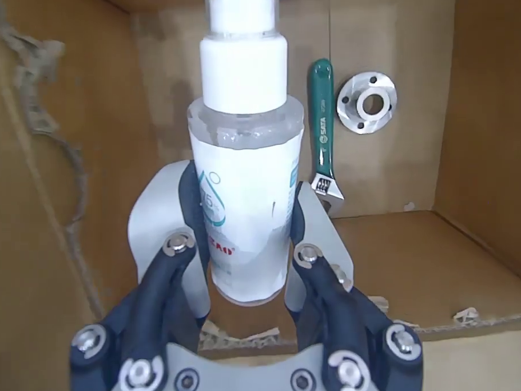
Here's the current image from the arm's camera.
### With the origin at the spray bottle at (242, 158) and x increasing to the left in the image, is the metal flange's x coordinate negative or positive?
Negative

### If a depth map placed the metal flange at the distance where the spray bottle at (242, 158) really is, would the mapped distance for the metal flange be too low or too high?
Too low

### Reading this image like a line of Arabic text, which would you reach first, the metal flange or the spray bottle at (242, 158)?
The metal flange

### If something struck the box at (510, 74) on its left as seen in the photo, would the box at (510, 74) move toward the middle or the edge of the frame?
The edge

